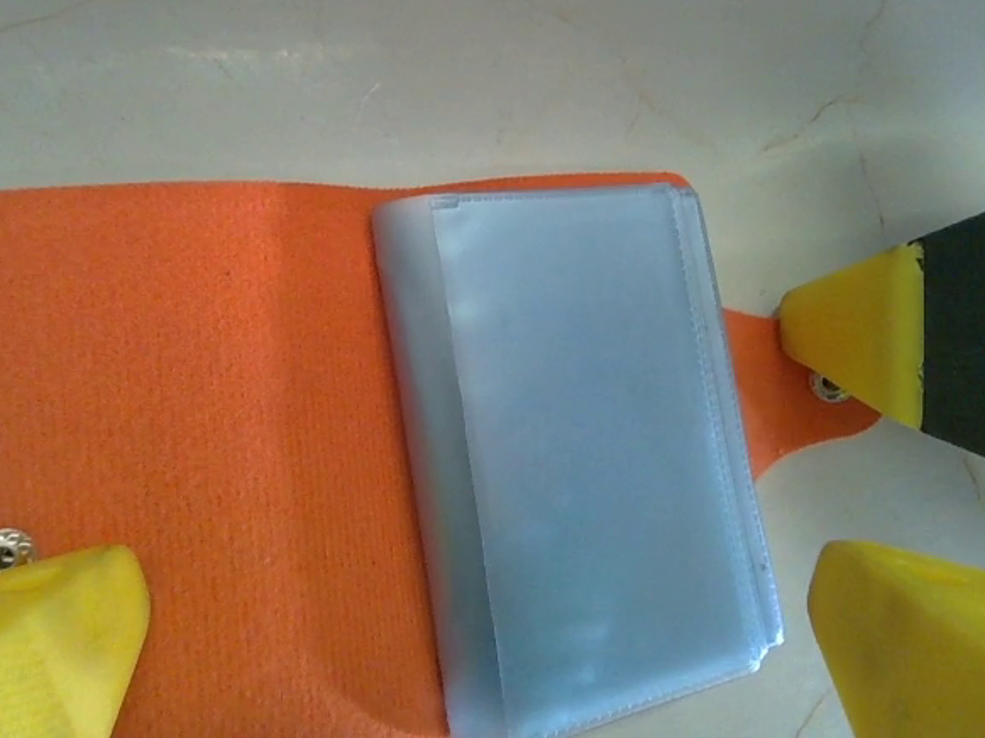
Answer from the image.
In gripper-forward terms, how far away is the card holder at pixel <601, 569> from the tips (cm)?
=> 1.8 centimetres
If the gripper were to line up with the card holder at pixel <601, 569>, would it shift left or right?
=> Right
